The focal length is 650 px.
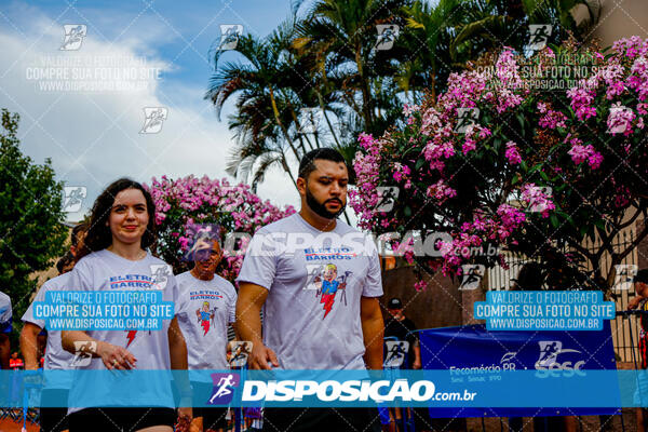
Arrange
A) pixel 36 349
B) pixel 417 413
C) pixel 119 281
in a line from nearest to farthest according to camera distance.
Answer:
pixel 119 281 < pixel 36 349 < pixel 417 413

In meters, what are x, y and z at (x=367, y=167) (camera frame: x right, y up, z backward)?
(0.55, 0.60, -8.08)

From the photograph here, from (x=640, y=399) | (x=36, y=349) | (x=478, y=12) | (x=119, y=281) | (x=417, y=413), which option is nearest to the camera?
(x=119, y=281)

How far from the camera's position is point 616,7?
38.7 feet

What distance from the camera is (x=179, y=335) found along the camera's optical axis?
3.51 m

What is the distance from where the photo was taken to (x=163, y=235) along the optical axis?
41.4 ft

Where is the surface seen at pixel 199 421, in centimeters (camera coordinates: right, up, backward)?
(-109, -179, -565)

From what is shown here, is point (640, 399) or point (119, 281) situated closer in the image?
point (119, 281)

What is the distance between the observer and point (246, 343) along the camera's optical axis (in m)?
3.51

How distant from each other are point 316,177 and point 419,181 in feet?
14.0

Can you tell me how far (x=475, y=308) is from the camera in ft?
26.4

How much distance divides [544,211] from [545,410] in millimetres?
2039

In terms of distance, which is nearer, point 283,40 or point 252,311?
point 252,311

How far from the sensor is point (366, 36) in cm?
1524

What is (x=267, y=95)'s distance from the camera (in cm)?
1594

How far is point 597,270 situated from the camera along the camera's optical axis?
766 centimetres

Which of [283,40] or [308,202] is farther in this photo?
[283,40]

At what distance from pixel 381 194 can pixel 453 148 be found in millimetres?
1081

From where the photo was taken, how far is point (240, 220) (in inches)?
515

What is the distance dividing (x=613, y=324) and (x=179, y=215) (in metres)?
8.08

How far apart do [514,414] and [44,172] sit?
20524 millimetres

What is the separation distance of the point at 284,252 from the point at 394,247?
4829 mm

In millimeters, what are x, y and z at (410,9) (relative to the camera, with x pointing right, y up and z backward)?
(1865, 4437, -13906)
